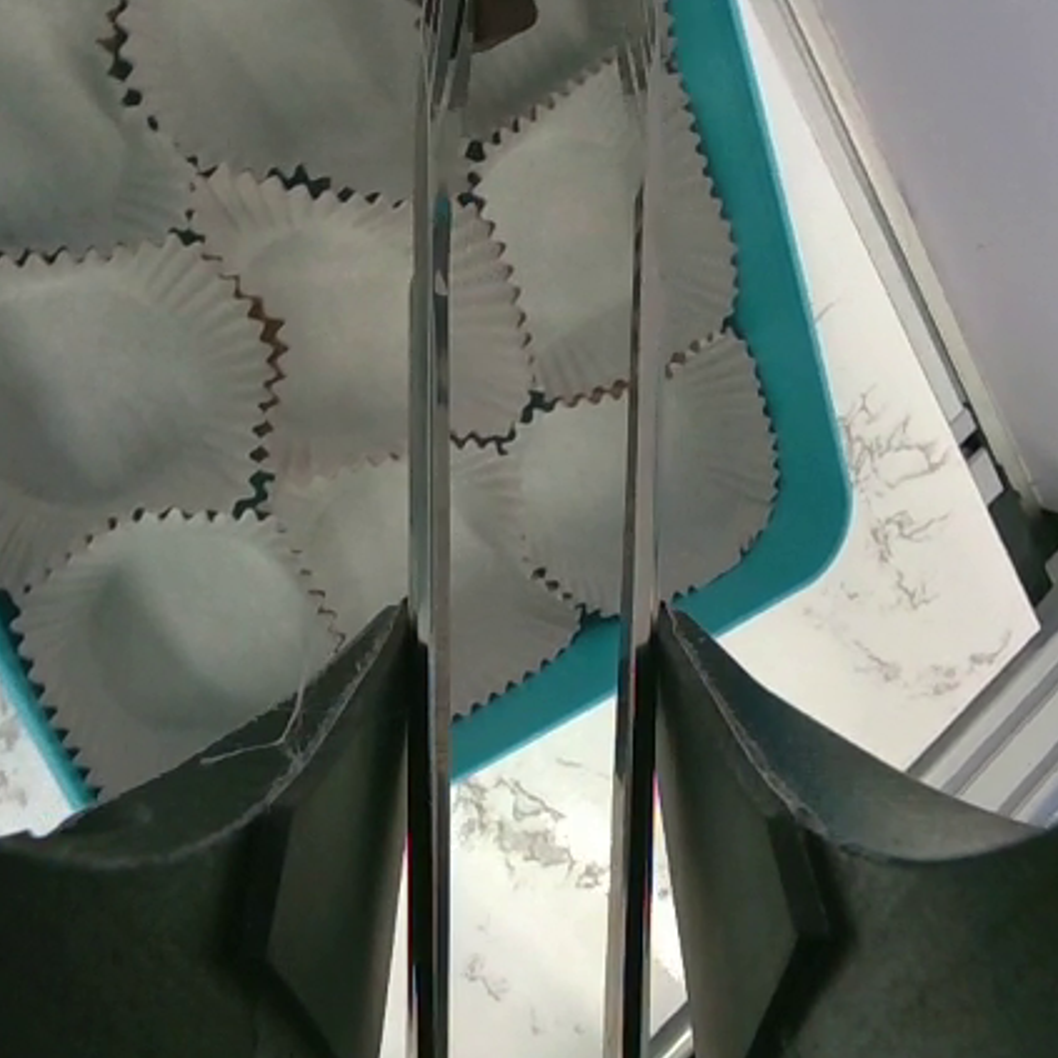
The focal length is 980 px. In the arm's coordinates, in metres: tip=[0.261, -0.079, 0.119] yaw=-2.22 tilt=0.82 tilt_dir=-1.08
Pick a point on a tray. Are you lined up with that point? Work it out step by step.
Tray: pixel (816, 468)
Spot straight below the gripper: (389, 542)
Error right in the image ≈ 0.106 m
Error up in the image ≈ 0.013 m
Image right, in the arm's axes = (cos(yaw), sin(yaw)) = (cos(-2.22), sin(-2.22)) = (-0.605, -0.797)
Image up, in the arm's axes = (-sin(yaw), cos(yaw)) = (0.797, -0.605)
Move = error right × image right + error up × image up = 0.106 × (-0.605, -0.797) + 0.013 × (0.797, -0.605) = (-0.054, -0.092) m
Goal = tip + move = (0.261, -0.079) + (-0.054, -0.092) = (0.207, -0.171) m
Distance to move = √((-0.054)² + (-0.092)²) = 0.107 m
Lined up (within 0.02 m)? 0.107 ≥ 0.02, so no
